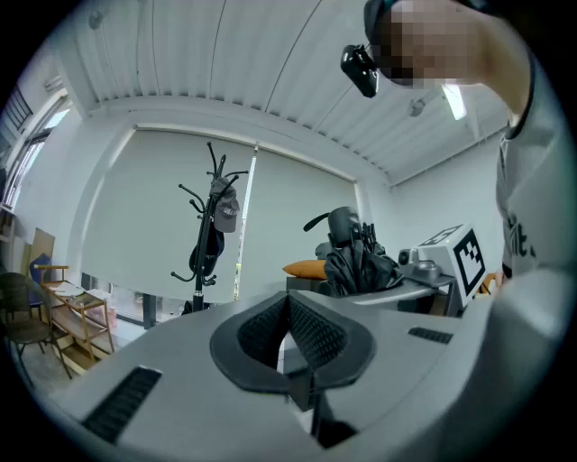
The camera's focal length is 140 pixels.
farther from viewpoint pixel <252, 275> vs the cap @ <225, 208> = Pixel <252, 275>
closer: pixel <376, 201> or pixel <399, 277> = Pixel <399, 277>
pixel <209, 139> or pixel <326, 133> nearer camera = Pixel <209, 139>
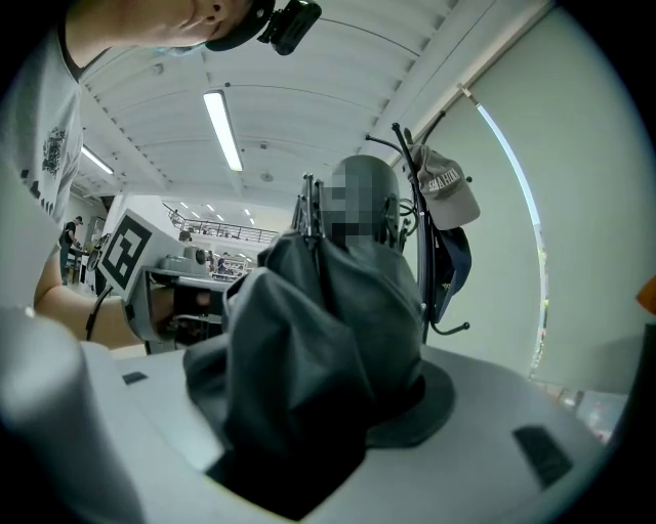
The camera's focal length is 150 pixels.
farther from viewpoint pixel <398, 168> vs the rack @ <420, 236> = Pixel <398, 168>
closer: pixel <223, 176> or pixel <273, 124> = Pixel <273, 124>
pixel <238, 191> or pixel <449, 224> nearer camera = Pixel <449, 224>
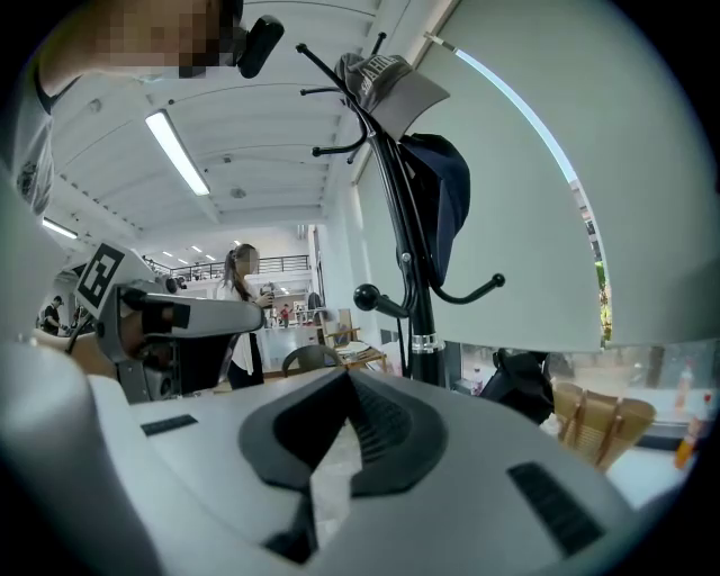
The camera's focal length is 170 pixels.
farther from viewpoint the rack @ <412, 258> vs pixel <350, 305> = Pixel <350, 305>
closer: pixel <267, 162> or pixel <262, 188> = Pixel <267, 162>
pixel <222, 178> or pixel <314, 243> nearer camera = Pixel <222, 178>
